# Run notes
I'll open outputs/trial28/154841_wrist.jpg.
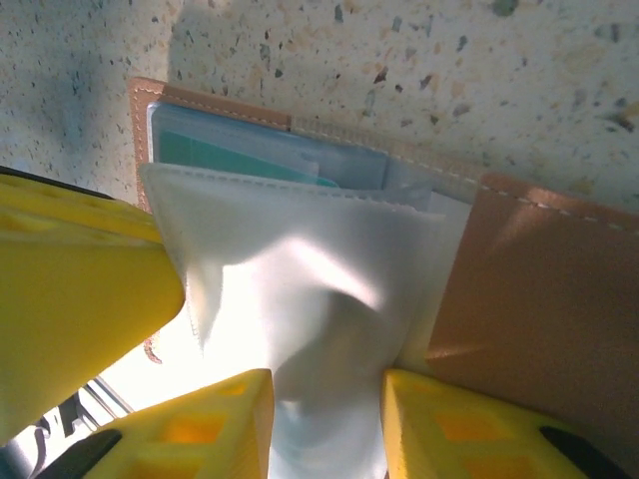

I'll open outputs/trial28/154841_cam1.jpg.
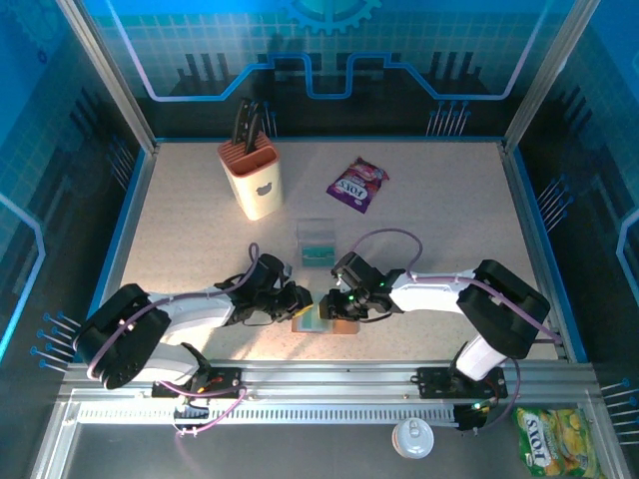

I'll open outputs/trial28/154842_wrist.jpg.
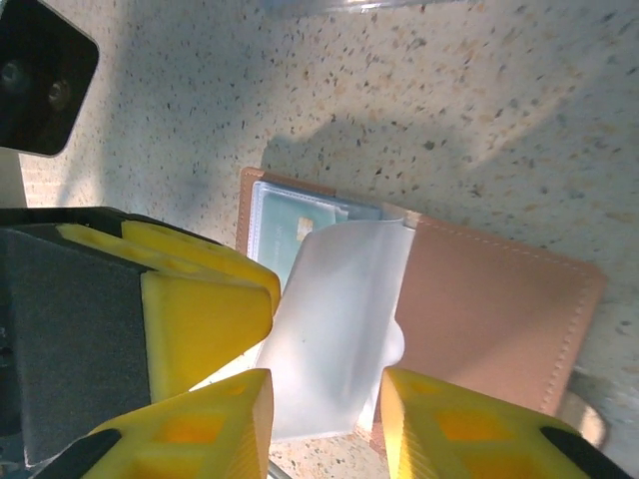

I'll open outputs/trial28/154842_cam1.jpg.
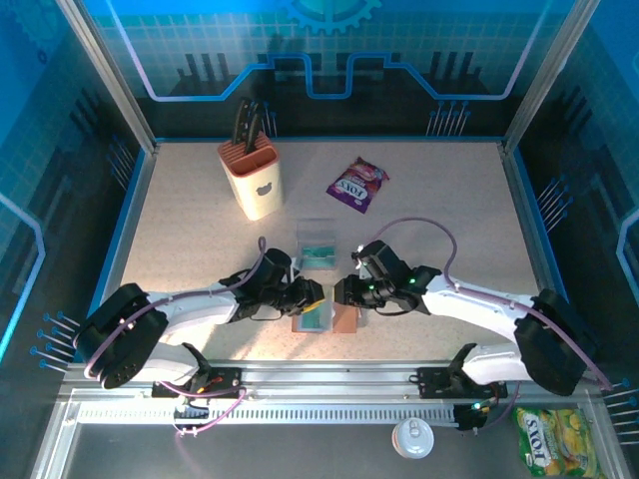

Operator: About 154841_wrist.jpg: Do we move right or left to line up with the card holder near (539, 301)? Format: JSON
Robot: {"result": "right"}
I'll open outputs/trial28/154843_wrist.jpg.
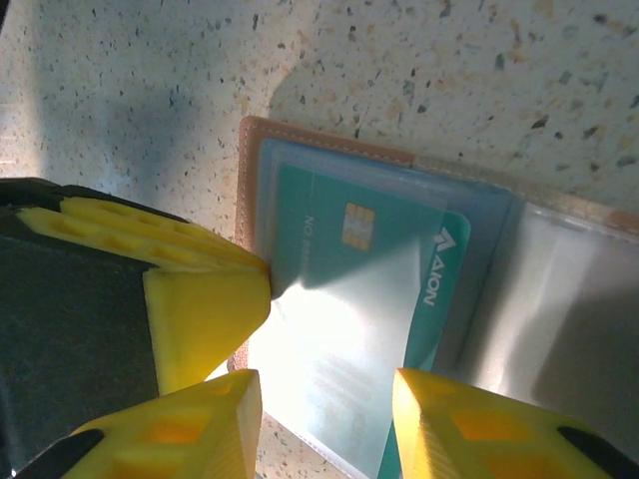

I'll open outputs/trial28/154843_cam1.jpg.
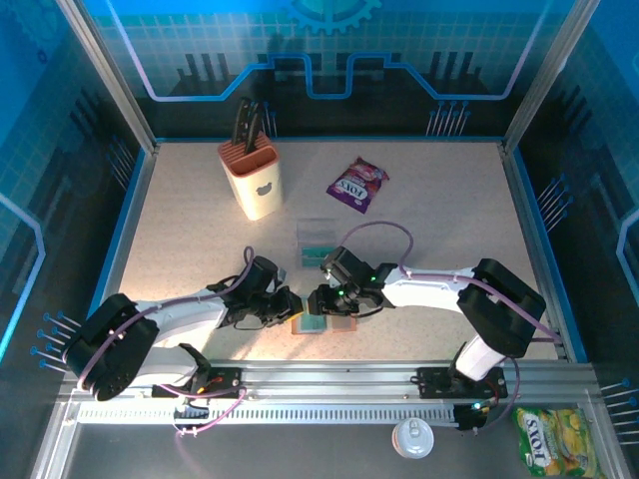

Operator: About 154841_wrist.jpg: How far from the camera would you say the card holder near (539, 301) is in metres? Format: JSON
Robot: {"result_m": 0.066}
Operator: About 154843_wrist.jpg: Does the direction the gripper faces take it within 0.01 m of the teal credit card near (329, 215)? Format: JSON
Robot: {"result": false}
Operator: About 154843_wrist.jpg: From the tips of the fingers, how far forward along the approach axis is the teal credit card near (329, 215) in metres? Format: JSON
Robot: {"result_m": 0.025}
